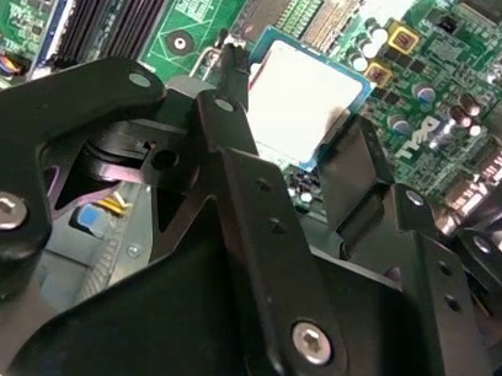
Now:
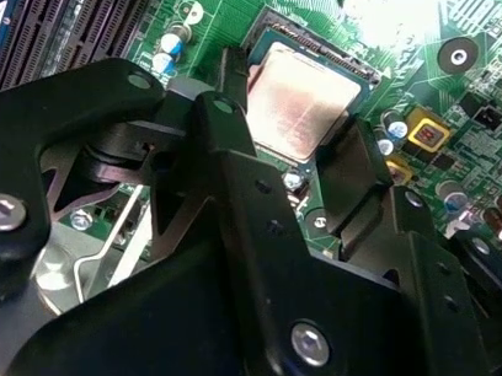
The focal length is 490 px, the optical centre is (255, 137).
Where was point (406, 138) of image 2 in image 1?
[387, 43]
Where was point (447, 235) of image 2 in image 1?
[422, 130]
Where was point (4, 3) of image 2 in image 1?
out of view
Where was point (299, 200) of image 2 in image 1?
hidden
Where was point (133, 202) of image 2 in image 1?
hidden
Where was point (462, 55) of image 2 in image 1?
out of view
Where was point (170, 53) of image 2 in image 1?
out of view
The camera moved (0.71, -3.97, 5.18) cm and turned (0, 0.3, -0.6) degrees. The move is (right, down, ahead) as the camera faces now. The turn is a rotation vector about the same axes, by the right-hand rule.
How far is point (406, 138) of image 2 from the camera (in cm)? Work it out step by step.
In image 1: (387, 43)
Lens distortion: small
Corrected for the turn = (387, 43) rotated by (0, -0.3, 0.6) degrees = (385, 45)
Parallax in y = 45 - 138 = -93 px
Pixels from centre = 45 - 137 = -92 px
Depth = (focal length * move down - pixels from centre * move ahead) / parallax = (490 * (-3.97) - (-92) * 5.18) / (-93) = (-1945.3 - (-476.56)) / (-93) = -1468.74 / (-93) = 15.8 cm
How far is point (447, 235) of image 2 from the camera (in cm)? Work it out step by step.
In image 1: (422, 130)
Lens distortion: small
Corrected for the turn = (422, 130) rotated by (0, -0.3, 0.6) degrees = (419, 132)
Parallax in y = 132 - 235 = -103 px
Pixels from centre = 132 - 137 = -5 px
Depth = (focal length * move down - pixels from centre * move ahead) / parallax = (490 * (-3.97) - (-5) * 5.18) / (-103) = (-1945.3 - (-25.9)) / (-103) = -1919.4 / (-103) = 18.6 cm
